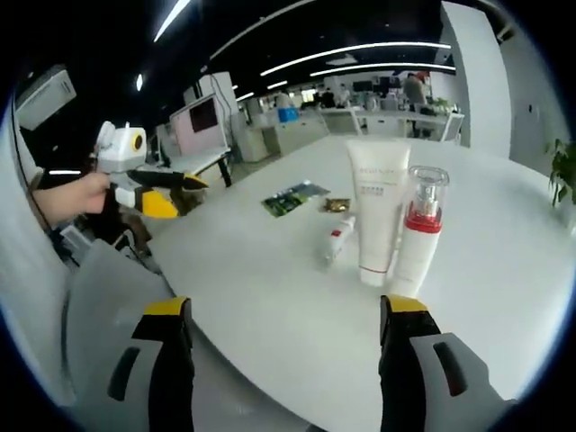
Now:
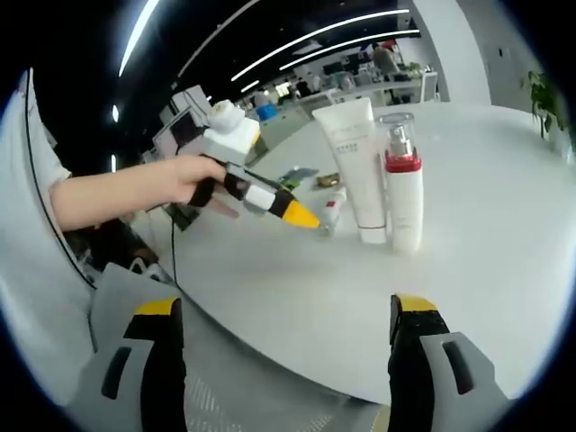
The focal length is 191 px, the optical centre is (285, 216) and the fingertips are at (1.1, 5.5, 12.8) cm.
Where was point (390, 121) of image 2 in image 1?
[424, 176]
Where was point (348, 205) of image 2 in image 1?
[356, 241]
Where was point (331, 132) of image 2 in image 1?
[360, 169]
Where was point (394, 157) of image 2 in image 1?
[417, 212]
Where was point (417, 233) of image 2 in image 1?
[415, 287]
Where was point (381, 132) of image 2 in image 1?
[411, 185]
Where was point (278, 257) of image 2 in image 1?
[271, 273]
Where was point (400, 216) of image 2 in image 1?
[404, 268]
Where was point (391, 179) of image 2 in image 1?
[407, 234]
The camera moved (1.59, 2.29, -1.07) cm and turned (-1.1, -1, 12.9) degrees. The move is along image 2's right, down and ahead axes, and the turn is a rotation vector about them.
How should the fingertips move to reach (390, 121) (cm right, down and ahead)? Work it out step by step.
Match in image 1: (424, 176)
Lens distortion: too large to triangulate
Depth: about 13.5 cm
Right of the camera: about 9.3 cm
Down from the camera: about -8.4 cm
Offset = (right, down, depth) - fingertips = (9.3, -8.4, 13.5) - (1.1, 5.5, 12.8) = (8.2, -13.9, 0.7) cm
Between the fingers? no
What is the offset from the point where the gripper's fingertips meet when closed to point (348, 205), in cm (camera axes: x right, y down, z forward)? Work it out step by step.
Match in image 1: (356, 241)
Lens distortion: too large to triangulate
Depth: about 33.7 cm
Right of the camera: about 11.6 cm
Down from the camera: about -2.0 cm
Offset = (right, down, depth) - fingertips = (11.6, -2.0, 33.7) - (1.1, 5.5, 12.8) = (10.5, -7.5, 20.9) cm
Between the fingers? no
